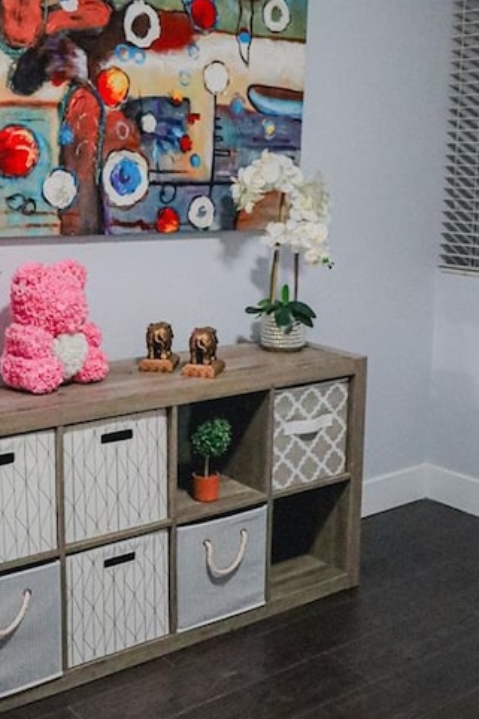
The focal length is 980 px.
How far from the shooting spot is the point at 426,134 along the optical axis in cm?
350

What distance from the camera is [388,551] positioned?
3271mm

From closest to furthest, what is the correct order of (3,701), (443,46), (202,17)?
(3,701), (202,17), (443,46)

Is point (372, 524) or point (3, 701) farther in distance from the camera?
point (372, 524)

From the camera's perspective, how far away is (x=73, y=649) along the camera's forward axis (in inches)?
95.7

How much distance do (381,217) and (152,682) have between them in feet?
5.81

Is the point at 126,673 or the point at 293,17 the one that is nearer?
the point at 126,673

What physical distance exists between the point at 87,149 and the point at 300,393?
895mm

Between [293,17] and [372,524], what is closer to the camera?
[293,17]

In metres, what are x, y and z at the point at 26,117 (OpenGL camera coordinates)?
(-0.54, 0.62, -2.48)

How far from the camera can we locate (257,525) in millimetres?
2745

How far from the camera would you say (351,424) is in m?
2.94

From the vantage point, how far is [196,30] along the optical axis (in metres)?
2.76

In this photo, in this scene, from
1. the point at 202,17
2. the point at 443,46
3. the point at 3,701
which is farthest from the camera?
the point at 443,46

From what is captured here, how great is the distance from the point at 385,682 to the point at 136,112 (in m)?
1.64

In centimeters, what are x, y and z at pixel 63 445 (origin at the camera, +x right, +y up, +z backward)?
(-41, -20, -233)

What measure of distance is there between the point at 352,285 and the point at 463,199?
1.91ft

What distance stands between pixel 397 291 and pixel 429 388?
44 centimetres

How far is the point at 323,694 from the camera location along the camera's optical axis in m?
2.42

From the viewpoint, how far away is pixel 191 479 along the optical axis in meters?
2.75

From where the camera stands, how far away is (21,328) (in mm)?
2388

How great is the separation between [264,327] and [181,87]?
2.46 feet

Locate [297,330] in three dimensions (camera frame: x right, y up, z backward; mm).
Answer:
(179, 91, -2993)
